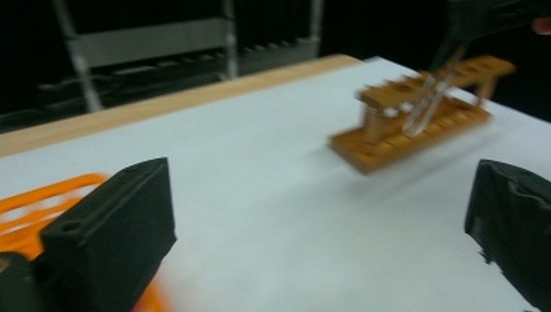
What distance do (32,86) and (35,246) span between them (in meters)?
1.54

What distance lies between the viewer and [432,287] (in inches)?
9.52

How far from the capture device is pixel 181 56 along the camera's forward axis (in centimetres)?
221.6

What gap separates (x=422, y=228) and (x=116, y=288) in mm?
280

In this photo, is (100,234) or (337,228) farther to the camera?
(337,228)

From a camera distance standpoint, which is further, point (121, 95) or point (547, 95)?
point (121, 95)

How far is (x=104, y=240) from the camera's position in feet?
0.21

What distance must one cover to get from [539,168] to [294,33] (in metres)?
2.46

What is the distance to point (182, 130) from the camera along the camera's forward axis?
41.6cm

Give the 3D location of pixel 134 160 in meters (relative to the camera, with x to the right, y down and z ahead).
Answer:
(-0.154, 0.005, 0.364)

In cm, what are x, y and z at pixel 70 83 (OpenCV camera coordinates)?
(-120.8, -42.5, 196.2)

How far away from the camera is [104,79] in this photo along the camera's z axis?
6.509 feet

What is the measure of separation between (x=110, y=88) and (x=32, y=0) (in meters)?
0.52

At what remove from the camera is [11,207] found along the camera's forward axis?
238 millimetres

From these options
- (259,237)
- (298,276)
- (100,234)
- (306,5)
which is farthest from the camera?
(306,5)

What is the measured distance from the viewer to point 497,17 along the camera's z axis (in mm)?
195

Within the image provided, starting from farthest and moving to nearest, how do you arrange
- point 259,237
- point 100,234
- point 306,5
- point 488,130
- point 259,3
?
point 306,5, point 259,3, point 488,130, point 259,237, point 100,234

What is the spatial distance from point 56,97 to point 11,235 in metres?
1.94

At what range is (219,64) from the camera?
2.25 m

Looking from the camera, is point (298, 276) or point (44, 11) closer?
point (298, 276)

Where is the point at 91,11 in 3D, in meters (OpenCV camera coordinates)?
(-0.923, -0.724, 1.671)

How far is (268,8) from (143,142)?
224.6cm

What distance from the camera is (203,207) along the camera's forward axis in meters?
0.31
